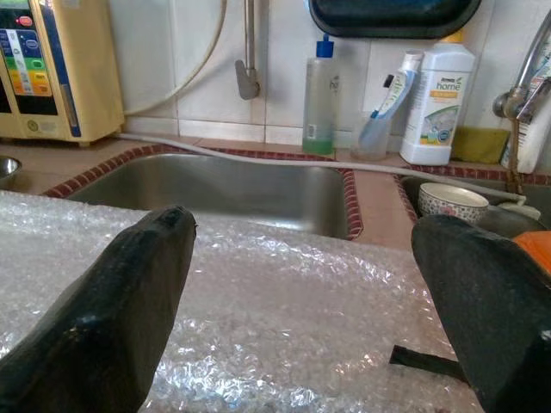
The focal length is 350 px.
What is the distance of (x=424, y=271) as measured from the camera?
97mm

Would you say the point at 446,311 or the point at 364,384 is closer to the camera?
the point at 446,311

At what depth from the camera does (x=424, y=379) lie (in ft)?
0.68

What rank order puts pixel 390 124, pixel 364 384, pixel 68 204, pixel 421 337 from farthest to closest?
pixel 390 124 > pixel 68 204 > pixel 421 337 > pixel 364 384

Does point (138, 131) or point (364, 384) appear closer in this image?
point (364, 384)

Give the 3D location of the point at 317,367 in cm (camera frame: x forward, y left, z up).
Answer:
(20.8, -2.4, -10.2)

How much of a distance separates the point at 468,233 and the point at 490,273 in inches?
0.52

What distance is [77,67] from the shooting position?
573 mm

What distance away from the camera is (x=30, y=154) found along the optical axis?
0.60 meters

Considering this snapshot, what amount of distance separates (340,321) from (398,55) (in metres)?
0.55

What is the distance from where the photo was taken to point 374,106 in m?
0.67

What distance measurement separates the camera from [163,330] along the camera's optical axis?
3.09 inches

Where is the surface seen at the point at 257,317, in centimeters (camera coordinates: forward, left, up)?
(23.7, 1.3, -8.2)

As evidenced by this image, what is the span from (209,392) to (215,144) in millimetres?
577

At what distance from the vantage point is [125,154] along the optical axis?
638mm

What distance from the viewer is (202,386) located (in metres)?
0.20

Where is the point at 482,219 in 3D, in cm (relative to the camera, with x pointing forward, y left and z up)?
(53.9, -32.1, -3.3)

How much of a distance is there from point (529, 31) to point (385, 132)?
286 millimetres

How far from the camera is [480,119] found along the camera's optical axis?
65.2 centimetres

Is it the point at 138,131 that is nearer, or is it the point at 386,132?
the point at 386,132

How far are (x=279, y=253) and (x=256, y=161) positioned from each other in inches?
14.72

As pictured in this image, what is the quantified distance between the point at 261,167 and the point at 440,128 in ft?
1.06

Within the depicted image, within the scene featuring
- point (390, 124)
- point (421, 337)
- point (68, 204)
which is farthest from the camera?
point (390, 124)
